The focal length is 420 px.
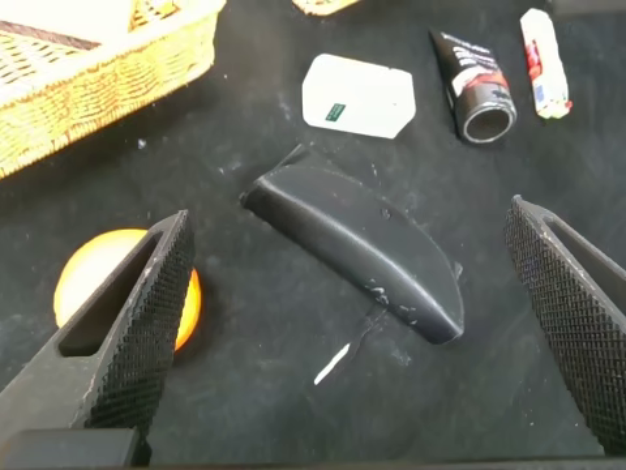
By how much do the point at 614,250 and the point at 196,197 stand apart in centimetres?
40.2

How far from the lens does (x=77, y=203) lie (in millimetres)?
265

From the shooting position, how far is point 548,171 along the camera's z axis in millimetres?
416

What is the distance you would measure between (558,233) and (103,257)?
0.201 meters

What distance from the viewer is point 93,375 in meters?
0.071

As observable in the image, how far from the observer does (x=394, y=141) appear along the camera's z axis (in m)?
0.363

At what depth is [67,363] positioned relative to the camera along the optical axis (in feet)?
0.241

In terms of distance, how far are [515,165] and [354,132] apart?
171 millimetres

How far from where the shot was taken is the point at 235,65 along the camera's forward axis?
0.333m

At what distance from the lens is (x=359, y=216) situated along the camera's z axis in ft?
0.945

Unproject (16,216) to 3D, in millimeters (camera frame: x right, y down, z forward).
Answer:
(-178, -11, 252)

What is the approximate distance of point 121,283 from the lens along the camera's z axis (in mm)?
92

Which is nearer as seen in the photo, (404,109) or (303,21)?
(404,109)

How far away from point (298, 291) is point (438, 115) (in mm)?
220

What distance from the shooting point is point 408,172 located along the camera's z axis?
14.12 inches

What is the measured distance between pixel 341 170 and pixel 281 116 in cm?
6.4

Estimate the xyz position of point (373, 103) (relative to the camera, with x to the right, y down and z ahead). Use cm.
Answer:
(4.6, -9.9, 31.6)

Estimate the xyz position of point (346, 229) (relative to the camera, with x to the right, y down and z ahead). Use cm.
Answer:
(2.2, -0.4, 27.9)

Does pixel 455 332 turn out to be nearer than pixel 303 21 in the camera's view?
Yes

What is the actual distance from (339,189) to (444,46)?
0.713ft

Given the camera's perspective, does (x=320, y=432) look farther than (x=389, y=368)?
No

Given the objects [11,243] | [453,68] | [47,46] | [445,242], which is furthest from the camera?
[453,68]

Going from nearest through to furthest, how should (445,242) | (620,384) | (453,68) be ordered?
(620,384) < (445,242) < (453,68)
